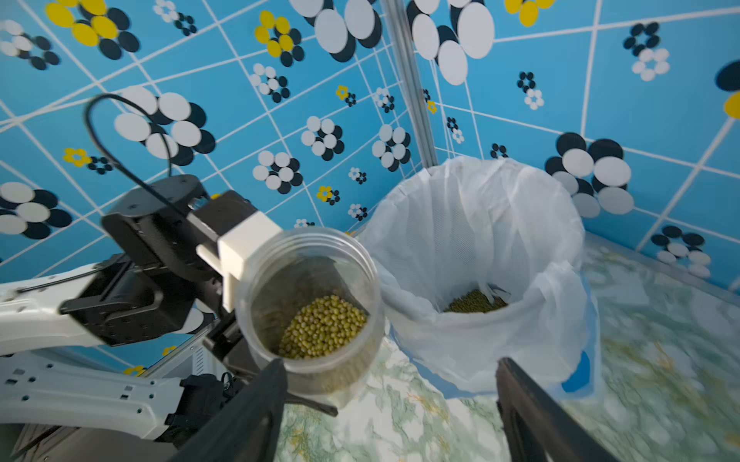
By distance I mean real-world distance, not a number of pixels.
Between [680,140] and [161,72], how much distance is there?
0.829 meters

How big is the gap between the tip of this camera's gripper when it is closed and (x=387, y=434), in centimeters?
40.4

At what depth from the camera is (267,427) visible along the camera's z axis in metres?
0.080

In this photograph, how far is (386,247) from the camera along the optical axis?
34.6cm

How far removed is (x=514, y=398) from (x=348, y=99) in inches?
26.81

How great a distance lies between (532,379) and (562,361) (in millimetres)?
162

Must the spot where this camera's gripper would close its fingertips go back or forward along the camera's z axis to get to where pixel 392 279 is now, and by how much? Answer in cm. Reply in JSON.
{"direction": "forward", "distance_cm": 18.3}

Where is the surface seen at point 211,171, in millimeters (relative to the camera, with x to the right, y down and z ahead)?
(-375, -111, 558)

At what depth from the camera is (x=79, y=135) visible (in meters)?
0.437

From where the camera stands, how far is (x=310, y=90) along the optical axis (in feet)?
1.959

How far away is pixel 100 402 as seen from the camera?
1.119 feet

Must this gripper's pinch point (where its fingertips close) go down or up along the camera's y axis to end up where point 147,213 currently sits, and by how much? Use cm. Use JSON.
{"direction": "up", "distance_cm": 6.0}

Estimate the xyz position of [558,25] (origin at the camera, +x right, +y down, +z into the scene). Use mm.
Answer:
(270, -293, 402)

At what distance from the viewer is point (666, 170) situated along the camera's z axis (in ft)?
1.281

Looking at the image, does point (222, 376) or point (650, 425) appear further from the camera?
point (222, 376)

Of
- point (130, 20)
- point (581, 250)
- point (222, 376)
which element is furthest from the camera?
point (222, 376)

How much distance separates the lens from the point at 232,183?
0.589 metres

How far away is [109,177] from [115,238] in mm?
408

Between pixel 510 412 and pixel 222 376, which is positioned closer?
pixel 510 412

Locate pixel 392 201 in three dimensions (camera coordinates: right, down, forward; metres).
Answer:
(0.011, -0.032, 0.361)

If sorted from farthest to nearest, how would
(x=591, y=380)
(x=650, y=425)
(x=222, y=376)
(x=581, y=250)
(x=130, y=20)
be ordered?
(x=222, y=376) → (x=130, y=20) → (x=650, y=425) → (x=581, y=250) → (x=591, y=380)

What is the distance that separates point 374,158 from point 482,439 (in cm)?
63.8

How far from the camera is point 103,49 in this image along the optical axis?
413 millimetres

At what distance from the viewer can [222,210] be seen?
0.155 metres

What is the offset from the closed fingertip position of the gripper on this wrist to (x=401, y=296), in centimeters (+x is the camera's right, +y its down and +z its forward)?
(1.6, 1.3, 15.4)

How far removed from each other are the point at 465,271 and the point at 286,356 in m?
0.379

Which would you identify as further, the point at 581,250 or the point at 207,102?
the point at 207,102
